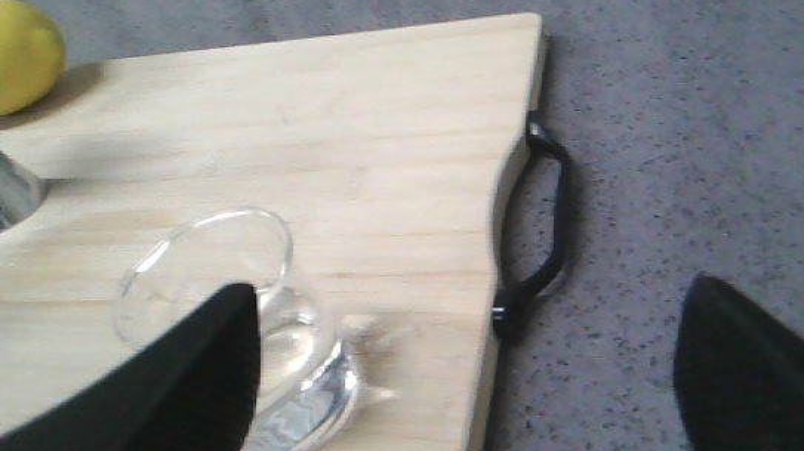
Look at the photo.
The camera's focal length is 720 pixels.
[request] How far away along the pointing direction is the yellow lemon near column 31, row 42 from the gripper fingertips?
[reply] around 0.299 m
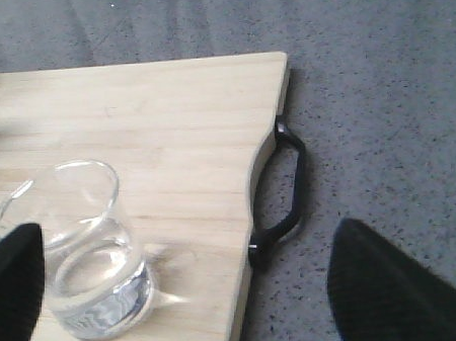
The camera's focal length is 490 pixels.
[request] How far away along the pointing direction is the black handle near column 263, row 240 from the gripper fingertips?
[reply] around 0.100 m
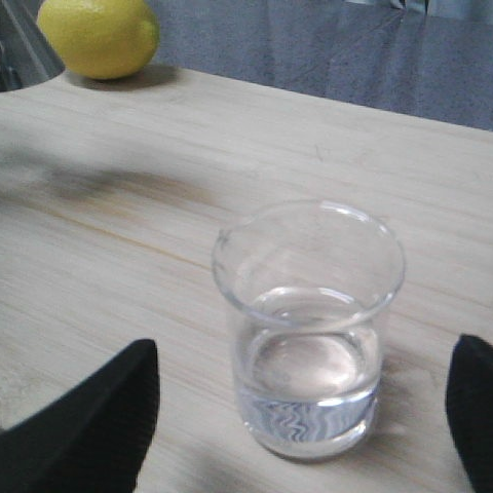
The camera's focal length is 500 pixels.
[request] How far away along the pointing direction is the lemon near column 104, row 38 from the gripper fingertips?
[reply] around 0.263 m
